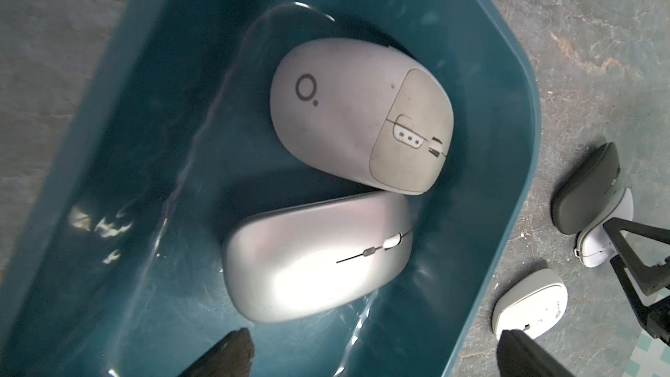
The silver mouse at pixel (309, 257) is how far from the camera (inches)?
5.2 in
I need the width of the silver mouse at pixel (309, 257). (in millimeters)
55 mm
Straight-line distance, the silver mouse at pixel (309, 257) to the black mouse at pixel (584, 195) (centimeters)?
28.2 cm
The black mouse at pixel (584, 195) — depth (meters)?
0.263 m
